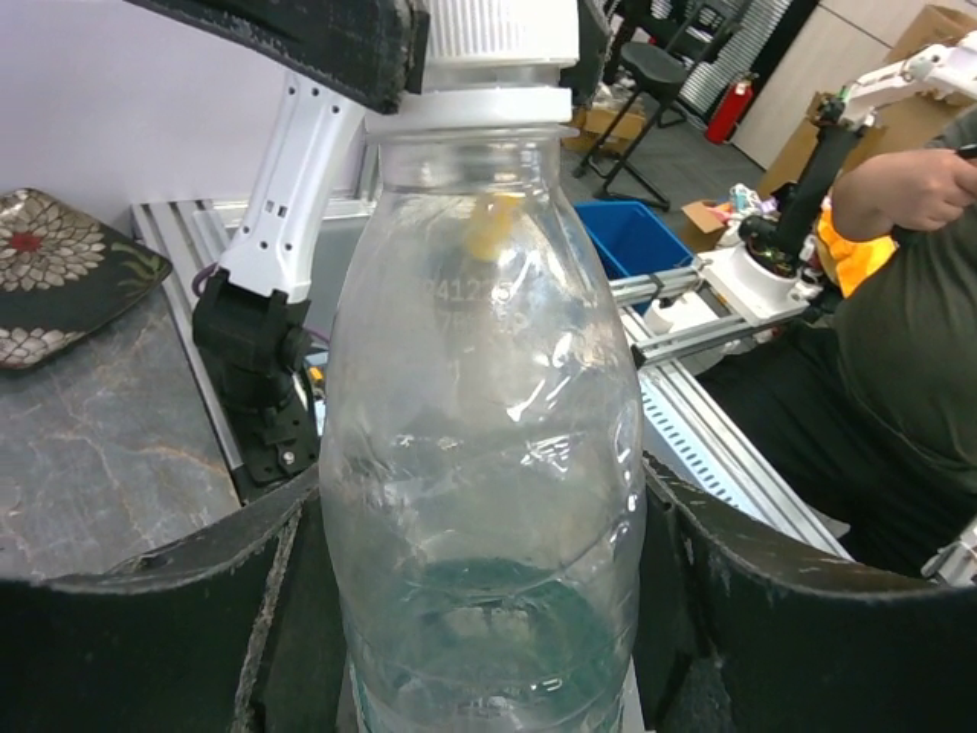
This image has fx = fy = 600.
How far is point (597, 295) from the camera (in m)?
0.09
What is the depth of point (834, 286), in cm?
212.5
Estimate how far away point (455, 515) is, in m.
0.08
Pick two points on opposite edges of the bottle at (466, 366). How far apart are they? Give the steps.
Physical size ~ 4.9 cm
Edge pixels: (328, 366), (632, 366)
Size in the image = 632 - 328 = 304 px
